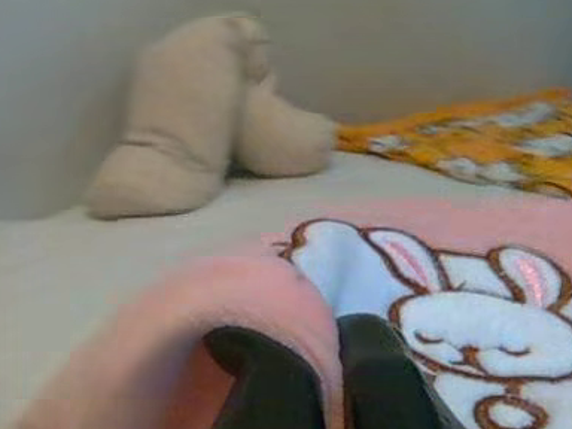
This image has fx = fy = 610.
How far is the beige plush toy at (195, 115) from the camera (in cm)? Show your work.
Actual size ≈ 28.0 cm
Opposite edges: (170, 33), (219, 191)
Size in the image = sqrt((219 - 170)^2 + (191 - 33)^2) = 165 px
Distance = focal length * actual size / size in the image = 610 * 28.0 / 165 = 103.5 cm
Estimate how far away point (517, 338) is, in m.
0.127
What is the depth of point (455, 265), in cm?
13.9
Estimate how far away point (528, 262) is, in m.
0.144
